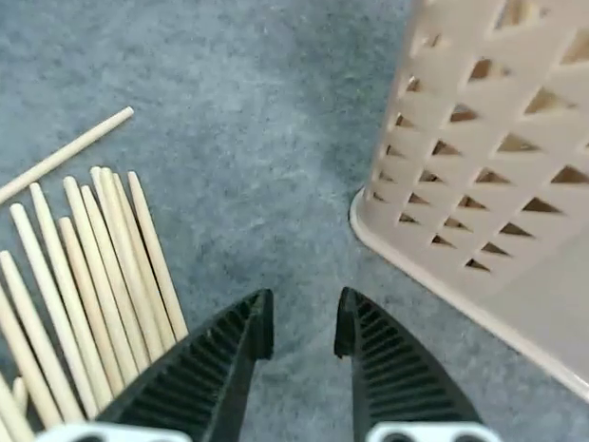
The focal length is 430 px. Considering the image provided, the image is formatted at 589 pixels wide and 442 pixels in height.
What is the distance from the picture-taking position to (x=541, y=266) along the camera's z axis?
13.8cm

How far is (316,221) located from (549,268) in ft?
0.333

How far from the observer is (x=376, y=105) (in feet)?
0.801

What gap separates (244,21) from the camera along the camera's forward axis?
273 millimetres

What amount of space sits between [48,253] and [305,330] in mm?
118

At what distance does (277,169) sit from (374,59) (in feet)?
0.332

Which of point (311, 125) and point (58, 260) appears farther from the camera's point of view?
point (311, 125)

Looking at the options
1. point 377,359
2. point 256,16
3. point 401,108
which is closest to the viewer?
point 377,359

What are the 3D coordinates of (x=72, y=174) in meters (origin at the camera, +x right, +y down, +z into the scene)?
(-0.109, -0.023, 0.214)

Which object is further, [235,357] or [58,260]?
[58,260]

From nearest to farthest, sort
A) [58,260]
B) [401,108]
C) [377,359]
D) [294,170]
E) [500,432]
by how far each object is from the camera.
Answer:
[377,359] → [401,108] → [500,432] → [58,260] → [294,170]

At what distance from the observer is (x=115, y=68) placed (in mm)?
248

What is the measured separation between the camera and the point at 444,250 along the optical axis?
16.8cm

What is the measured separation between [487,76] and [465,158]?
0.090 ft

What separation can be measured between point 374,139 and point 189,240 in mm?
112

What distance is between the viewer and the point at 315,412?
0.167 m

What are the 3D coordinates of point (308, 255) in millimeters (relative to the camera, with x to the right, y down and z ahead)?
(6, 16, 198)

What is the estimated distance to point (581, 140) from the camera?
0.097 metres

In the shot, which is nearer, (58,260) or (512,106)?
(512,106)

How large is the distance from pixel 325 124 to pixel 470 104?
0.131 metres

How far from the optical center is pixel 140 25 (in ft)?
0.874

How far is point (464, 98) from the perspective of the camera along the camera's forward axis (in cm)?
11.1

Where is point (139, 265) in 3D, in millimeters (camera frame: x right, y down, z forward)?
(-68, 20, 190)
